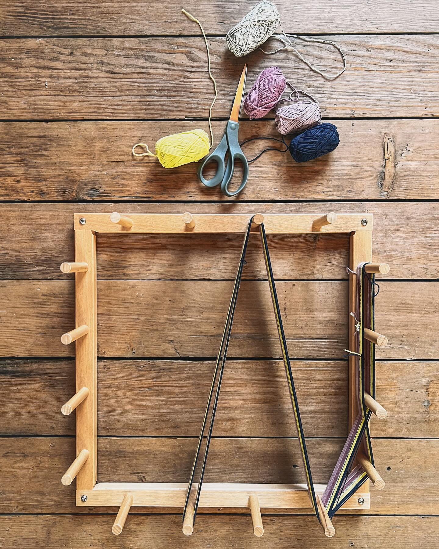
The wooden peg at x=189, y=514 and the blush pink yarn ball at x=265, y=93 are 64.8 centimeters apart.
The scene depth at the wooden peg at x=189, y=514 is 75.1 centimeters.
The navy blue yarn ball at x=314, y=142 sits 80.5 centimeters from the camera.
In the real scene, the scissors at x=229, y=148 and the navy blue yarn ball at x=314, y=142 are separated by 13.6 centimeters, point to point.
